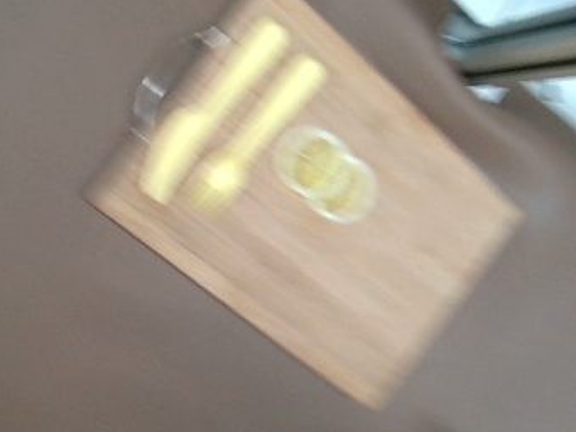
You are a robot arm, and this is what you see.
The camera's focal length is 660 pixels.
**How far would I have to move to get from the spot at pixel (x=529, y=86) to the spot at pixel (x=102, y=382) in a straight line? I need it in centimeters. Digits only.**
48.5

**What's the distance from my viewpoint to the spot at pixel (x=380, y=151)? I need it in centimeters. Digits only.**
60.9

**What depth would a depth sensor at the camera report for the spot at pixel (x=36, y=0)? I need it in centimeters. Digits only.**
49.4

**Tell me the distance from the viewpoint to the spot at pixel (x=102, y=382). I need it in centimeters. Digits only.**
54.0

